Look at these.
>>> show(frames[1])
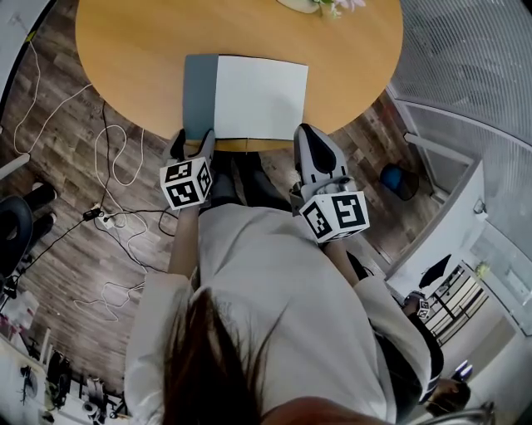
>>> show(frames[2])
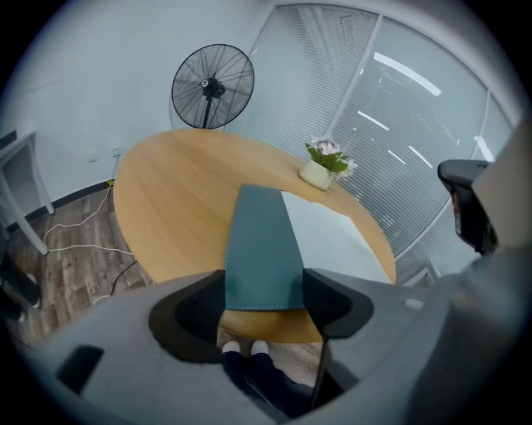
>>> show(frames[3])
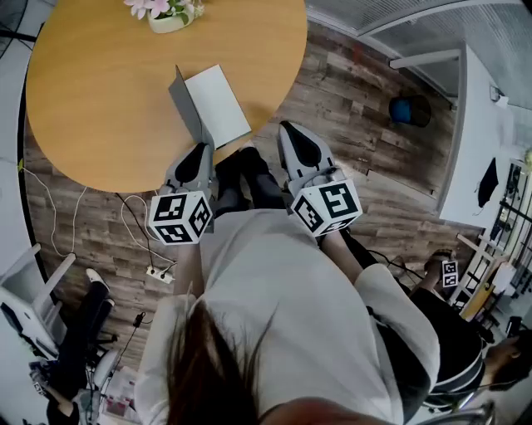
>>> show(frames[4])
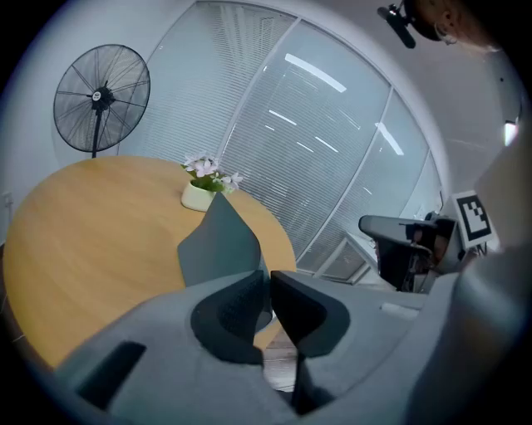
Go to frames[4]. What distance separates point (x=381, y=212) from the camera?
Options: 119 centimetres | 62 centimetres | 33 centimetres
119 centimetres
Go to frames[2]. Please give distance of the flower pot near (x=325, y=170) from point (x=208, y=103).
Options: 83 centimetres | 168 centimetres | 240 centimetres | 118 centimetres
118 centimetres
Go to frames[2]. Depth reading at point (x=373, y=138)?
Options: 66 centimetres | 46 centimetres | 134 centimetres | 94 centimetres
66 centimetres
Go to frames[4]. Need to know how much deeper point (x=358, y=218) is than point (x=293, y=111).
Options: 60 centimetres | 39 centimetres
39 centimetres
